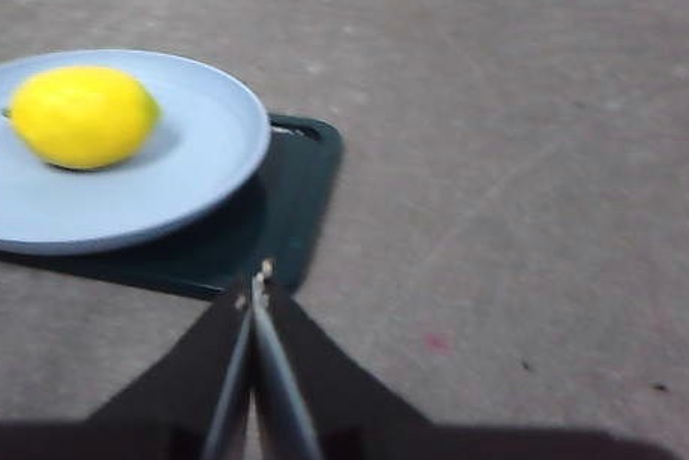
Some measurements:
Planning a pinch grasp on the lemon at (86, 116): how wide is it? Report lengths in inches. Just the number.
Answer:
2.1
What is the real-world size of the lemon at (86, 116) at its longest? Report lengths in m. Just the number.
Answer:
0.076
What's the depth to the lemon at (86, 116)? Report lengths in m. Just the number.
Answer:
0.345
